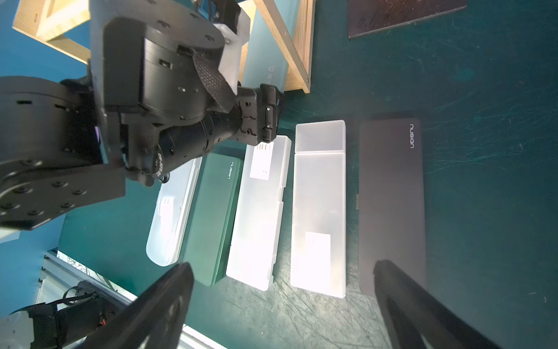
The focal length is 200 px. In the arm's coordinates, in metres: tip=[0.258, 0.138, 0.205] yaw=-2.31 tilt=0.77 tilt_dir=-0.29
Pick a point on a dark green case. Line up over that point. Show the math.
Dark green case: pixel (210, 223)
Where the gripper would land: (332, 238)
Gap right in the image ≈ -0.201 m
Gap up in the image ≈ 0.013 m
Image right, in the arm's axes = (cos(yaw), sin(yaw)) = (cos(-2.31), sin(-2.31)) = (-0.674, -0.739)
Image up, in the arm's axes = (-sin(yaw), cos(yaw)) = (0.739, -0.674)
Move = gap right × image right + gap up × image up = -0.201 × (-0.674, -0.739) + 0.013 × (0.739, -0.674) = (0.145, 0.140) m
New position = tip + move = (0.258, 0.138) + (0.145, 0.140) = (0.403, 0.278) m
Length of the move = √(0.145² + 0.140²) = 0.202 m
Lined up before moving (within 0.02 m)? 0.202 ≥ 0.02, so no
